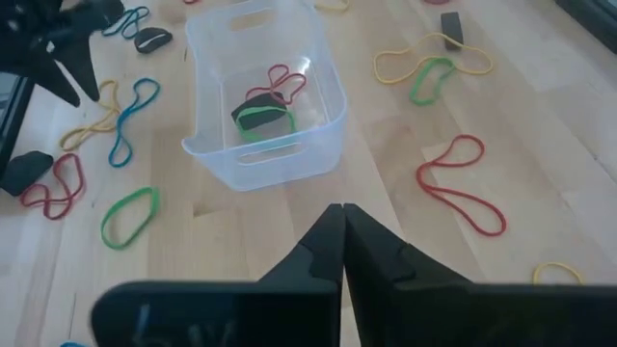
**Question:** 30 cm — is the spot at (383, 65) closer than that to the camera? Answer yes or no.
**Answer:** no

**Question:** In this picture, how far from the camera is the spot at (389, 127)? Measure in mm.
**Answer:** 331 mm

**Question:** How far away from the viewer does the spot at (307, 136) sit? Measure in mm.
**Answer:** 246 mm

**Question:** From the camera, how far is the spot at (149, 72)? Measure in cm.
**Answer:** 43.0 cm

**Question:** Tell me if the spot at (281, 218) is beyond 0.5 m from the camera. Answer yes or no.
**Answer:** no

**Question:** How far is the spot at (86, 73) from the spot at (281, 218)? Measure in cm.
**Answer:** 27.4 cm

